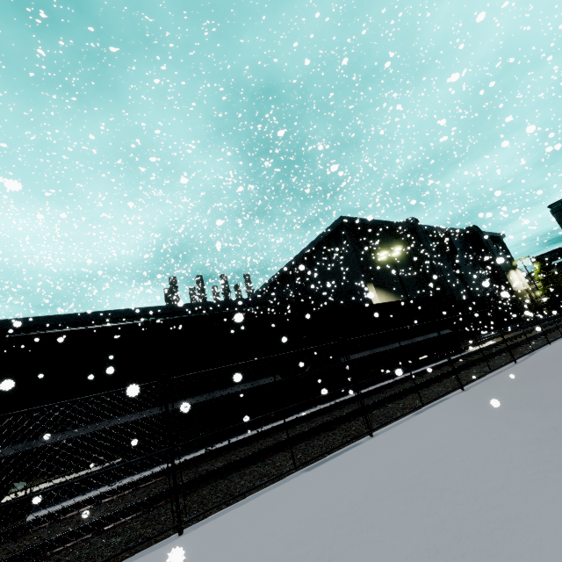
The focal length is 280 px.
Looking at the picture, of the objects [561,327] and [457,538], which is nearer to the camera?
[457,538]

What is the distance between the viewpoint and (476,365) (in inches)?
448

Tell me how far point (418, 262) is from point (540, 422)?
32025 mm

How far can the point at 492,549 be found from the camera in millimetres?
2730

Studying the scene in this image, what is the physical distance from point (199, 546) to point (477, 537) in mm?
3231

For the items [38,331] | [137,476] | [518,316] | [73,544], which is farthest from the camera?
[518,316]

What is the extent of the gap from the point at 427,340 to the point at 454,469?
1447 cm

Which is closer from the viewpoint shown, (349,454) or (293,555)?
(293,555)

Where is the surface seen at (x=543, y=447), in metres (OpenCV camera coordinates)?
(4.05, 2.57, 4.34)

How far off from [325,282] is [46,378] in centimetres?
2877

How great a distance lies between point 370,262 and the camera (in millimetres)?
30766

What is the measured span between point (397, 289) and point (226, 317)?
18.9 metres

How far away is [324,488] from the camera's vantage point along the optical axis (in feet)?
14.1

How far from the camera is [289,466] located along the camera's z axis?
5.53 meters

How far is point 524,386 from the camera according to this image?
8.19 m

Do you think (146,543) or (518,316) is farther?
(518,316)

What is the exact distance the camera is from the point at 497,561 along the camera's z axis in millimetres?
2602

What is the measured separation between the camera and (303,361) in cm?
1351

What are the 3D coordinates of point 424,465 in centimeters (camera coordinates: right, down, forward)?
(215, 277, 421)

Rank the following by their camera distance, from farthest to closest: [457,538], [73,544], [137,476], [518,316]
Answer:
[518,316] > [137,476] > [73,544] > [457,538]

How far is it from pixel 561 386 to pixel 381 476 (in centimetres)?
663

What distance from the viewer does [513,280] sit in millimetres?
48250

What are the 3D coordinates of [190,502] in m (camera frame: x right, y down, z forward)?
(-1.55, 3.83, 4.85)
